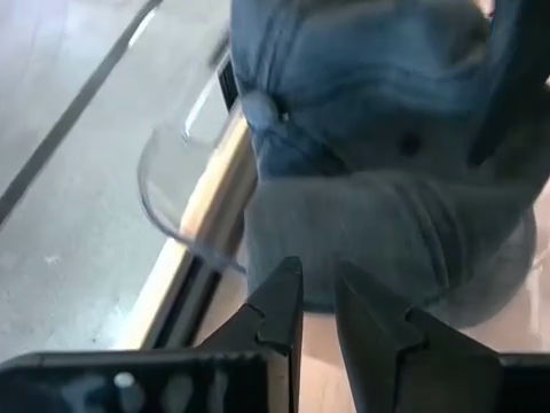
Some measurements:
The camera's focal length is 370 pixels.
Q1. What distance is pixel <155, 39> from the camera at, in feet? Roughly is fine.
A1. 5

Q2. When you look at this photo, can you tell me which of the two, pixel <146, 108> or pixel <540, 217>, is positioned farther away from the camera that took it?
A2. pixel <146, 108>

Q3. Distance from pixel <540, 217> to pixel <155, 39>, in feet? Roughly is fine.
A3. 6

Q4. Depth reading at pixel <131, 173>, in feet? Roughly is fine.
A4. 4

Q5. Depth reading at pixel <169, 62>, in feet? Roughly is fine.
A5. 5

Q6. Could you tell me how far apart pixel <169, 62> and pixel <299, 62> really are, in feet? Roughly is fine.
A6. 5

